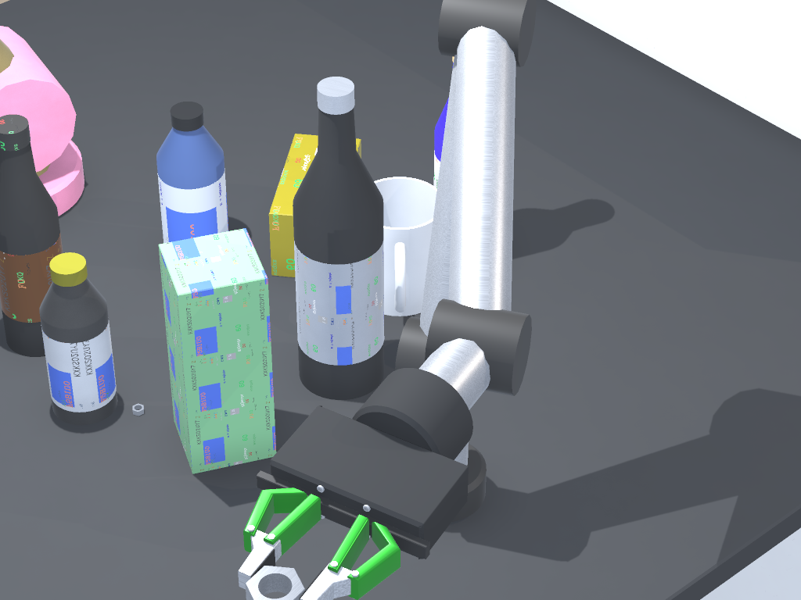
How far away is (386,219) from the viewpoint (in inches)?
77.10

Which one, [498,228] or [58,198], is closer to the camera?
[498,228]

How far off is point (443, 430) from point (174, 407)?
1.597 feet

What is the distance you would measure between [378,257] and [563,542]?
0.934 ft

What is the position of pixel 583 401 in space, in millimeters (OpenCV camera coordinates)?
(160, 89, 1840)

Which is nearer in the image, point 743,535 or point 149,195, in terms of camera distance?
point 743,535

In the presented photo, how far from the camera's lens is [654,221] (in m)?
2.047

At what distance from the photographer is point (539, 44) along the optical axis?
230.3cm

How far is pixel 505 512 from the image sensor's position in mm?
1731

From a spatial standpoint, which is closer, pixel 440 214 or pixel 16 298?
pixel 440 214

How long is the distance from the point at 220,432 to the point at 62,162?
0.441m

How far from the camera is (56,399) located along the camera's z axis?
1.807 metres

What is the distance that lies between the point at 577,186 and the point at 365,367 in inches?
14.93

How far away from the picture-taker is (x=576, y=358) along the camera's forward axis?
1.885 meters

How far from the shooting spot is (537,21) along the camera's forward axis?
7.679 ft

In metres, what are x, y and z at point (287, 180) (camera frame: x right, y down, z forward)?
(-0.106, -0.113, 1.974)

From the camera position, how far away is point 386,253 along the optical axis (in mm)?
1889
